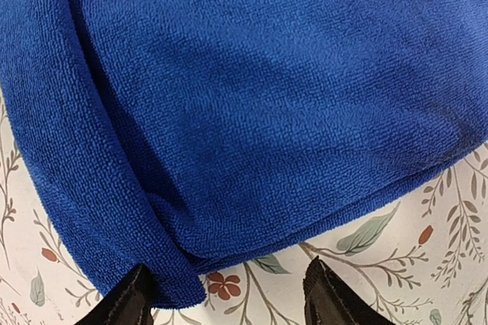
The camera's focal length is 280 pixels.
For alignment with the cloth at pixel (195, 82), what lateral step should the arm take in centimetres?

1.2 centimeters to the left.

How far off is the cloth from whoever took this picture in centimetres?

Roughly 9.5 centimeters.

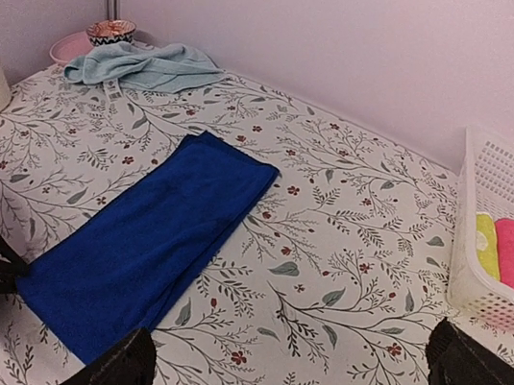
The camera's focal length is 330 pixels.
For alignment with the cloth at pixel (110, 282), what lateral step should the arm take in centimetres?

17.7 centimeters to the left.

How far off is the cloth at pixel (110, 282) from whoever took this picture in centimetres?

Roughly 28.2 centimeters.

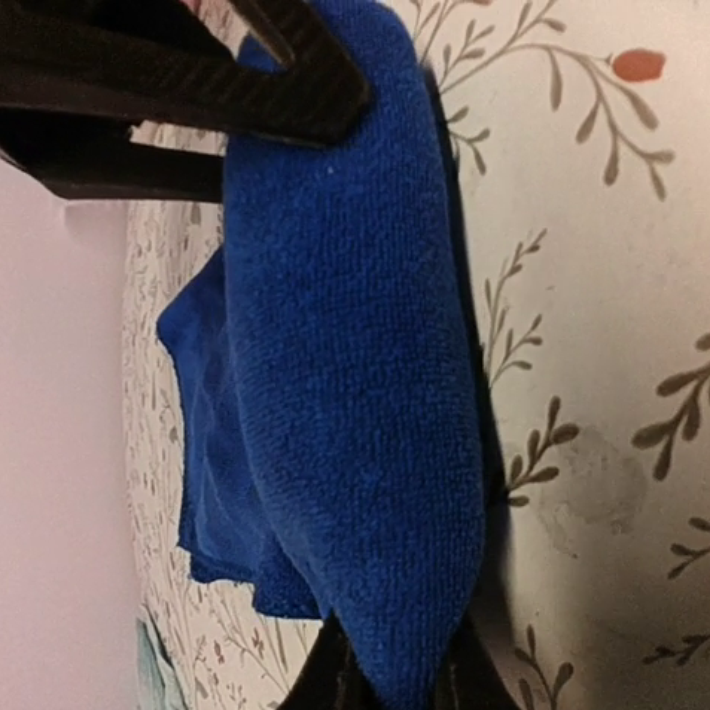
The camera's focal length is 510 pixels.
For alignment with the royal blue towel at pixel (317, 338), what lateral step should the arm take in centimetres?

1.2 centimeters to the left.

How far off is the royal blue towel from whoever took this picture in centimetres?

Roughly 7.6 centimeters.

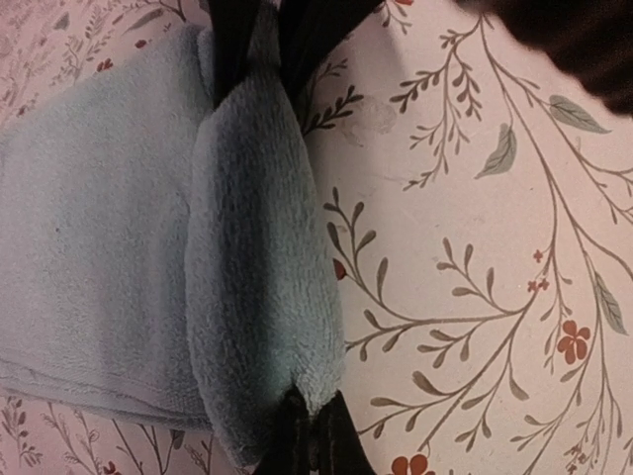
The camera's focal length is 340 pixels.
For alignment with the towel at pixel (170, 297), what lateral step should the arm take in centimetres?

5.4 centimeters to the left.

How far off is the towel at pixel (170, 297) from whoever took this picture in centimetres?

Roughly 11.7 centimeters.

